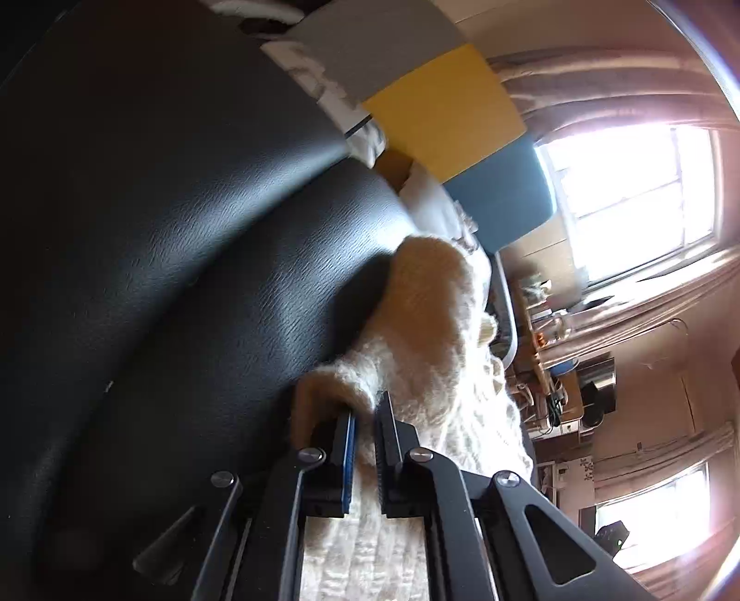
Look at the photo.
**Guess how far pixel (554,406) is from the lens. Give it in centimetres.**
Roughly 153.9 cm from the viewpoint.

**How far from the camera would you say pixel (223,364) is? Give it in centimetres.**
Looks like 10.3 cm.

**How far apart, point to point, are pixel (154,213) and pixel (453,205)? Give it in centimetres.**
Roughly 87.5 cm in a straight line.

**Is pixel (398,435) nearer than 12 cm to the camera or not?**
yes

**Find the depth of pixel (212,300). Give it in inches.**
It's roughly 4.3 in from the lens.

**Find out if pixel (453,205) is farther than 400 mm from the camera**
yes

